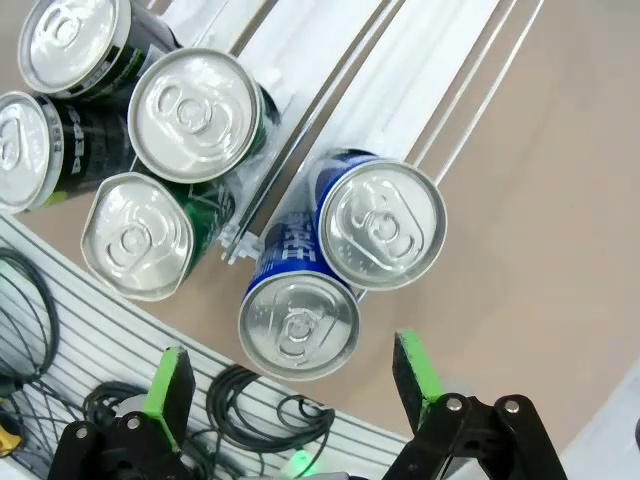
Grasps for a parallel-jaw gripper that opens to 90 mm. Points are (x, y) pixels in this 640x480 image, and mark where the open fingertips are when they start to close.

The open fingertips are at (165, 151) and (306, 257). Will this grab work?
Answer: No

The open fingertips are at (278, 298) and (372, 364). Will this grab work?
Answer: No

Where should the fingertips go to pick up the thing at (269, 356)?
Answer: [[275, 216], [381, 294]]

